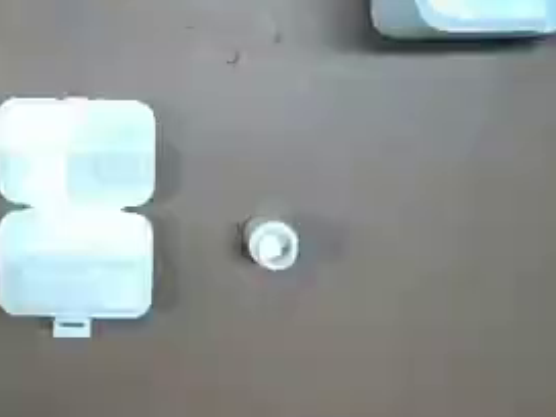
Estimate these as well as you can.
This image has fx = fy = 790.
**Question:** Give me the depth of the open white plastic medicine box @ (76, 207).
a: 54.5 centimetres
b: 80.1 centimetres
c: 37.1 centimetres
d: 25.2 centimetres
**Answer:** a

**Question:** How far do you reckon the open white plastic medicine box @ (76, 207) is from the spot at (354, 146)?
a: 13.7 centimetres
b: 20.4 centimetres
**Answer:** b

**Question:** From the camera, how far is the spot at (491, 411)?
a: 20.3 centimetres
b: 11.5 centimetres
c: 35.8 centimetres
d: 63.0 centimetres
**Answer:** d

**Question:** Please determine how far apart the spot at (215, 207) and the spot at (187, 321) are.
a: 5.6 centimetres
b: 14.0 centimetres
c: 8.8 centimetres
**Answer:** c

